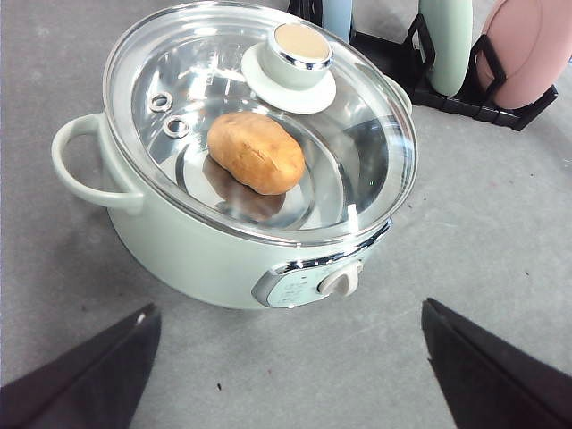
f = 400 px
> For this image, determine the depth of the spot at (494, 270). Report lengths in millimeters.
491 mm.
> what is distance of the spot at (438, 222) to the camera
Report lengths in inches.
19.9 in.
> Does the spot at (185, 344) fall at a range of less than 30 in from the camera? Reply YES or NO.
YES.
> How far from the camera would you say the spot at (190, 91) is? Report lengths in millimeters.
377 mm.
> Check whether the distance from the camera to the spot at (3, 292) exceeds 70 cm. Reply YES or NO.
NO.
